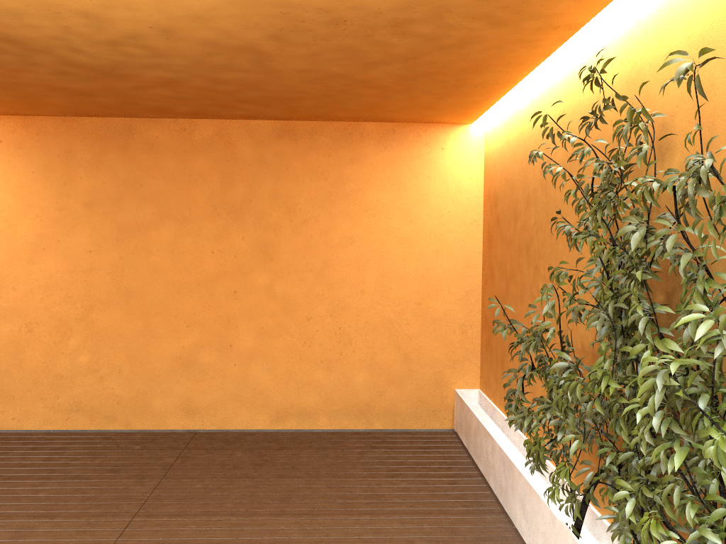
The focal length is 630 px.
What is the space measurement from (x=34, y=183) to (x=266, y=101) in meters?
2.50

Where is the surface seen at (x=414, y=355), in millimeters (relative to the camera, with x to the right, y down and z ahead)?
(506, 819, 6184)

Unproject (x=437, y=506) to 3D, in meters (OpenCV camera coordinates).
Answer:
(0.52, 1.63, 4.38)

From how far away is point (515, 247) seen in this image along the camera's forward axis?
503 cm

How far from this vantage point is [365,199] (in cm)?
609

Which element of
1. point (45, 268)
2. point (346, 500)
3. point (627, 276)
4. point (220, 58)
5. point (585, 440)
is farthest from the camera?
point (45, 268)

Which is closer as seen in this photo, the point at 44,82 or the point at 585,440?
the point at 585,440

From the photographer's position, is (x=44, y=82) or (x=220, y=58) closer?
(x=220, y=58)

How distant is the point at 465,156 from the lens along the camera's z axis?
611 centimetres

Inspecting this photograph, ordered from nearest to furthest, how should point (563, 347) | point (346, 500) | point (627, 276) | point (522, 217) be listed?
1. point (627, 276)
2. point (563, 347)
3. point (346, 500)
4. point (522, 217)

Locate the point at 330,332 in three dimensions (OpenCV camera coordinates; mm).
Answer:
(-315, 592, 6139)

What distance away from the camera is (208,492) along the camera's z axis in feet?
15.0

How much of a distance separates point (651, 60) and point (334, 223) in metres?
3.64

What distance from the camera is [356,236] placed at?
610 centimetres

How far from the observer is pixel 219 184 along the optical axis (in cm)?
603

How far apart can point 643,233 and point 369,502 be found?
119 inches

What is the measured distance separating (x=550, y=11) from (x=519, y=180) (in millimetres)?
1915

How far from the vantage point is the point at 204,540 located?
3.85 meters

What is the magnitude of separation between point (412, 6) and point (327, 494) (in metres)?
3.31

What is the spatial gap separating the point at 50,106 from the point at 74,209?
0.98 m

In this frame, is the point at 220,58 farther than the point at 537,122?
No

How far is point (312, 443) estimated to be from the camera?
18.8 ft

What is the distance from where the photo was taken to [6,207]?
596 centimetres
